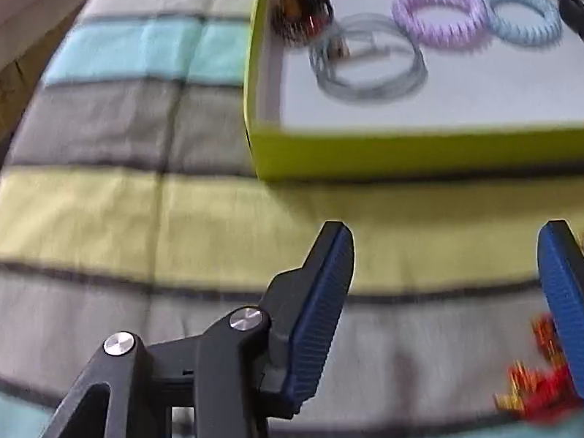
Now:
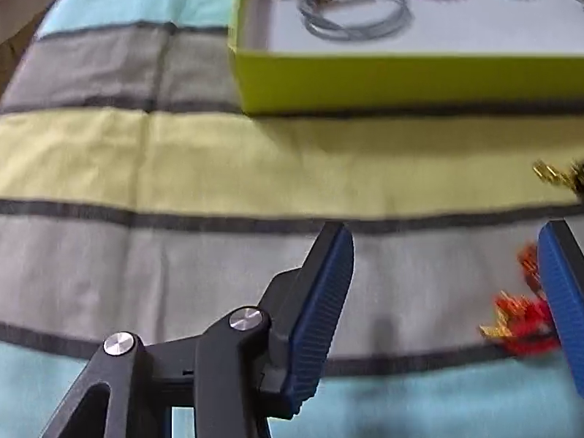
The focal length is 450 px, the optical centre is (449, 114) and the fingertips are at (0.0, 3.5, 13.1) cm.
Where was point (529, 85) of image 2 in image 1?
[545, 151]
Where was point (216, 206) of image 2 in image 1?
[234, 277]
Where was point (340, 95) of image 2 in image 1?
[355, 162]
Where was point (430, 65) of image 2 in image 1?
[445, 128]
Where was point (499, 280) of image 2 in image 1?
[514, 350]
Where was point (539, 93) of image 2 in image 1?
[553, 157]
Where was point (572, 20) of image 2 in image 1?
out of view
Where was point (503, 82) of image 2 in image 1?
[519, 150]
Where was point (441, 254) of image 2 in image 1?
[457, 327]
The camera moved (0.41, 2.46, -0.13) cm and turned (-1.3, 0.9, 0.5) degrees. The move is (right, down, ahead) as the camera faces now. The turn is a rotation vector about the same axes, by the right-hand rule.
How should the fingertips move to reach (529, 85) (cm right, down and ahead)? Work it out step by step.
Match in image 1: (545, 151)
Lens distortion: small
Corrected for the turn = (545, 151) rotated by (1.3, -0.9, -0.5) degrees = (538, 140)
Parallax in y = 140 − 85 = 55 px
Pixels from centre = 140 − 114 = 26 px
Depth = (focal length × move down − pixels from centre × move ahead) / parallax = (450 × 2.46 − 26 × (-0.13)) / 55 = (1107 − (-3.38)) / 55 = 1110.38 / 55 = 20.2 cm
Right of the camera = (x − centre x) × depth / focal length = (529 − 449) × 20.2 / 450 = 3.6 cm
Down from the camera = (y − centre y) × depth / focal length = (85 − 114) × 20.2 / 450 = -1.3 cm
Offset = (right, down, depth) − fingertips = (3.6, -1.3, 20.2) − (0.0, 3.5, 13.1) = (3.6, -4.8, 7.1) cm
Would the fingertips close on that exact spot? no
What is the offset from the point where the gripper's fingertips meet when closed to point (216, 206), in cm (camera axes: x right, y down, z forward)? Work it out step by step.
Match in image 1: (234, 277)
Lens distortion: too large to triangulate
Estimated depth ≈ 14.7 cm
Right of the camera ≈ -8.5 cm
Down from the camera ≈ 3.4 cm
Offset = (right, down, depth) − fingertips = (-8.5, 3.4, 14.7) − (0.0, 3.5, 13.1) = (-8.5, -0.1, 1.6) cm
Would the fingertips close on that exact spot? no
